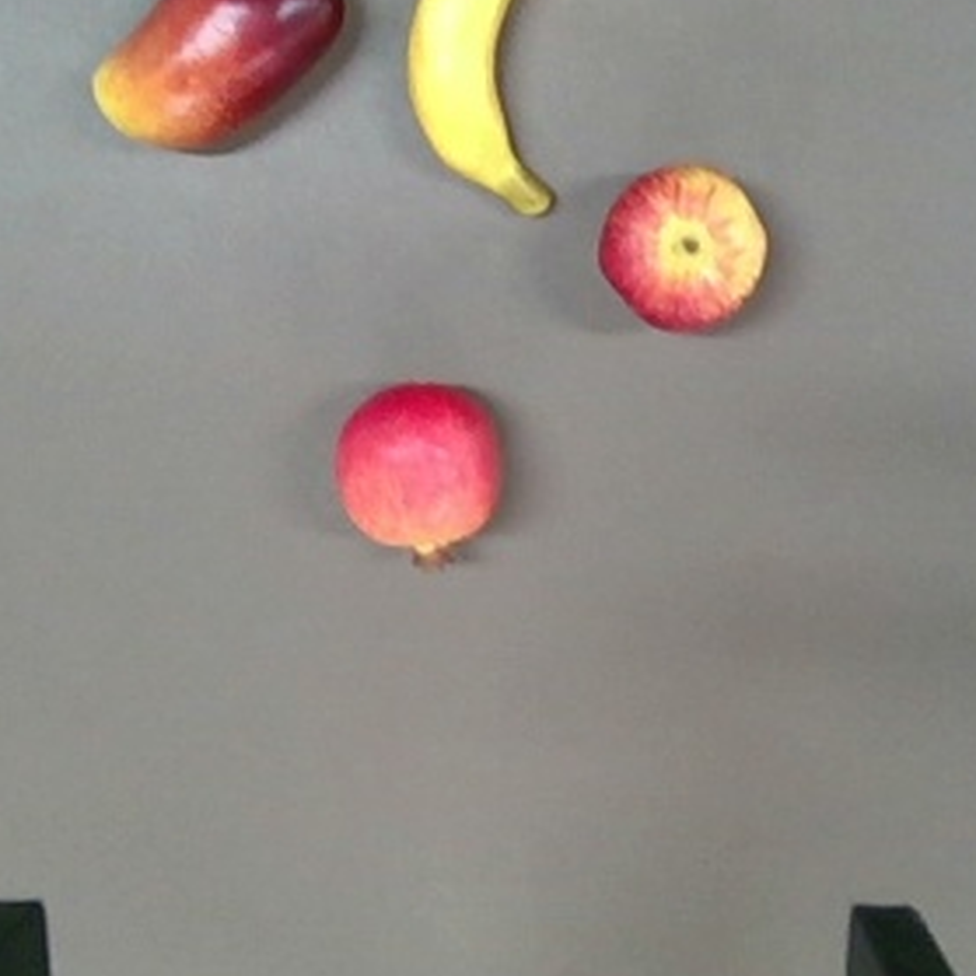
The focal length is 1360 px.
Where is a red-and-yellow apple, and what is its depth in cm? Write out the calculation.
Location: (680, 239)
Edge pixels: (627, 188), (743, 304)
Size in the image = √((743 - 627)² + (304 - 188)²) = 164 px
Actual size ≈ 7.2 cm
Depth = focal length × actual size / size in the image = 1360 × 7.2 / 164 = 59.7 cm
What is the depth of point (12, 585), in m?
0.698
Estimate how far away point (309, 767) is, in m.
0.707
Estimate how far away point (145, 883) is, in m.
0.724
